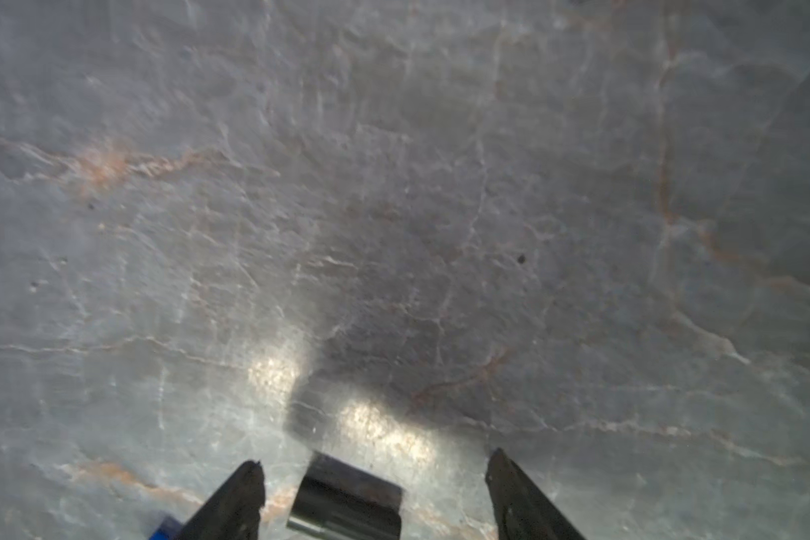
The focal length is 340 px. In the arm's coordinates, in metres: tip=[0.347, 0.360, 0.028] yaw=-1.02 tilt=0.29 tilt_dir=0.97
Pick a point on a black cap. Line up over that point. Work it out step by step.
Black cap: pixel (345, 512)
Going straight down, the gripper lands at: (378, 448)
Offset right in the picture ~ -0.010 m
Offset up in the picture ~ -0.021 m
Picture right, in the arm's axes = (cos(yaw), sin(yaw)) = (cos(-1.02), sin(-1.02)) = (0.523, -0.852)
Picture up, in the arm's axes = (-sin(yaw), cos(yaw)) = (0.852, 0.523)
Move = offset right * picture right + offset up * picture up = -0.010 * (0.523, -0.852) + (-0.021) * (0.852, 0.523) = (-0.023, -0.002) m
Goal = tip + move = (0.347, 0.360) + (-0.023, -0.002) = (0.324, 0.358) m
Distance to move = sqrt((-0.023)**2 + (-0.002)**2) = 0.023 m
Lined up to begin with (within 0.02 m)? 0.023 >= 0.02, so no
